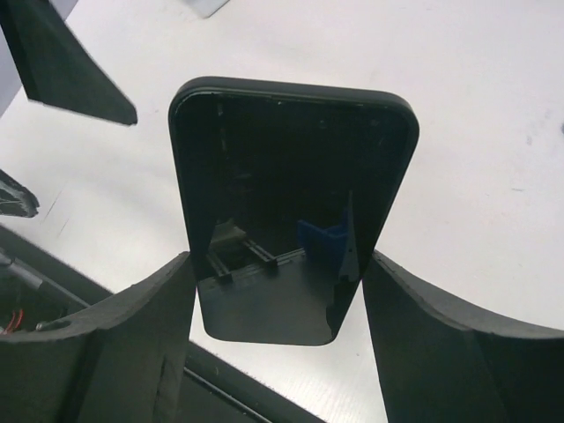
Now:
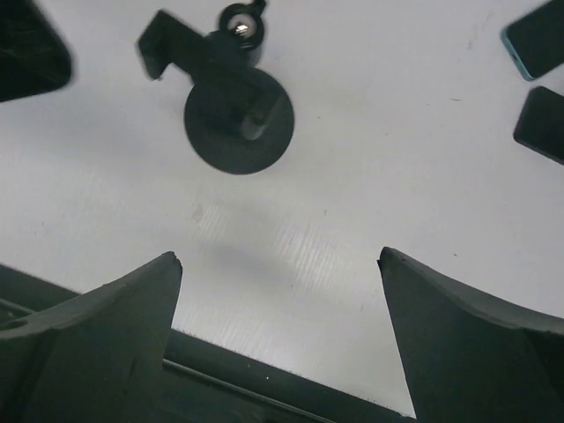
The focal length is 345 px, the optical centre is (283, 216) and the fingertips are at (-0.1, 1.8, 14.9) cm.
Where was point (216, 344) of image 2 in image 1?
[283, 394]
